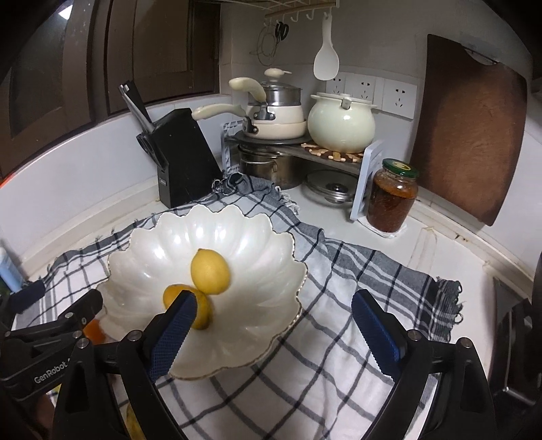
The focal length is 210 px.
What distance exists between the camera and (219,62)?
49.1 centimetres

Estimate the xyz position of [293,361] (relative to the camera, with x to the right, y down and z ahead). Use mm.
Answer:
(23, 157, 220)

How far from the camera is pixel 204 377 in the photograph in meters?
0.144

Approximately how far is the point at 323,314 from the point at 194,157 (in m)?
0.423

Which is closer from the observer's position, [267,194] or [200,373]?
[200,373]

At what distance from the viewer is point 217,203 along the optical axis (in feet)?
1.613

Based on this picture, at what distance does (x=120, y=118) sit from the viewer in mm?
344

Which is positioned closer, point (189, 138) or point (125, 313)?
point (125, 313)

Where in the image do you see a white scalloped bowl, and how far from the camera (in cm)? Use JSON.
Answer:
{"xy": [257, 237], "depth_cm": 33.8}

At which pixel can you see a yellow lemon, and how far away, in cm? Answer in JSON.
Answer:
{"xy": [210, 271], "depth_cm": 25.7}

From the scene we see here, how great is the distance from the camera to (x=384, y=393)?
0.564 feet

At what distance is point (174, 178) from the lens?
0.430m

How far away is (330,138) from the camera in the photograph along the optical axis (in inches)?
16.03

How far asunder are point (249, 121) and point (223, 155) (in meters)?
0.142

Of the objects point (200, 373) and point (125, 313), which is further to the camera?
point (125, 313)

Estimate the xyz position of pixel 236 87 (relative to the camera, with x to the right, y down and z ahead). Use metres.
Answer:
(-0.066, -0.258, 0.300)

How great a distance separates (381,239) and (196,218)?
37.2cm

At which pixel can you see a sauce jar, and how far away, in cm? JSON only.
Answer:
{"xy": [391, 200], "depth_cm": 36.9}

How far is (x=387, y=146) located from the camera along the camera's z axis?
452 mm

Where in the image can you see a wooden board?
(471, 135)

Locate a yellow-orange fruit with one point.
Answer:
(173, 291)

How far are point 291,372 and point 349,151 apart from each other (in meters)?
0.429
